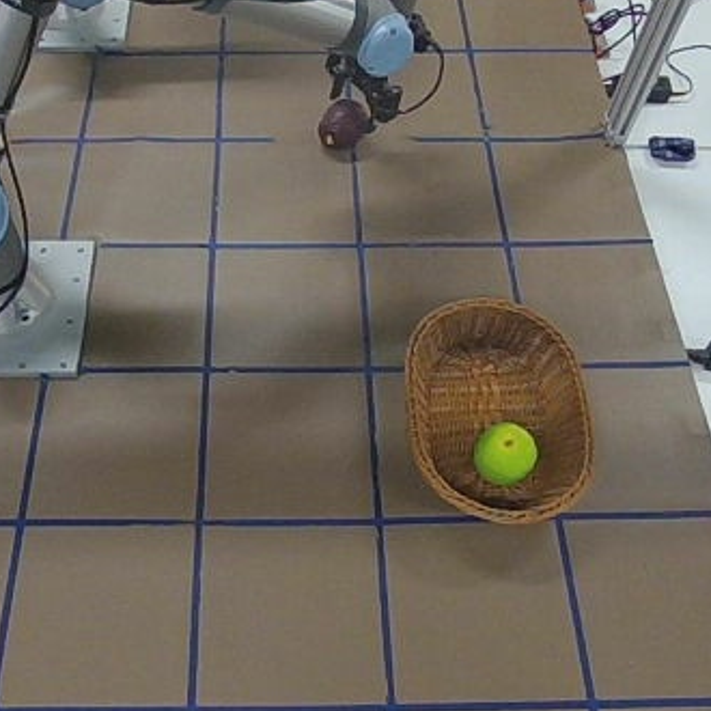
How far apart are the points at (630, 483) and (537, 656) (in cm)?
28.0
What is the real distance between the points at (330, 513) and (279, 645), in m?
0.19
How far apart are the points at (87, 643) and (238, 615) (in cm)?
19.0
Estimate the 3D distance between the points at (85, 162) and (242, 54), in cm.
39.9
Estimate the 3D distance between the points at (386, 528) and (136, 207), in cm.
69.2
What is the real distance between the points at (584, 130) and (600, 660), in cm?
93.5
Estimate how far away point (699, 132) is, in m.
1.53
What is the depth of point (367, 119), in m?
1.35
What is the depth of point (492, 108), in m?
1.46
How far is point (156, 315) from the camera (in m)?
1.23
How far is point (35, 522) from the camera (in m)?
1.06
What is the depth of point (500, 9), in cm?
161.0
